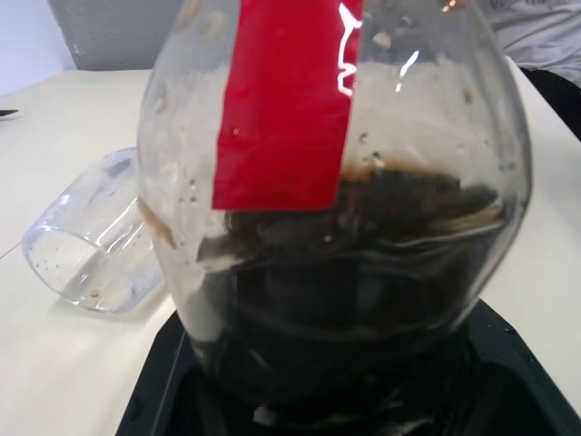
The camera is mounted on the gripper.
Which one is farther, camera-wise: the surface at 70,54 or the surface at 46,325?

surface at 70,54

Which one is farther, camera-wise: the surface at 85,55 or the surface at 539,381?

surface at 85,55

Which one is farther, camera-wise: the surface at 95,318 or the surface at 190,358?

surface at 95,318

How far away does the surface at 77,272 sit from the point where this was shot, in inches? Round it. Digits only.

9

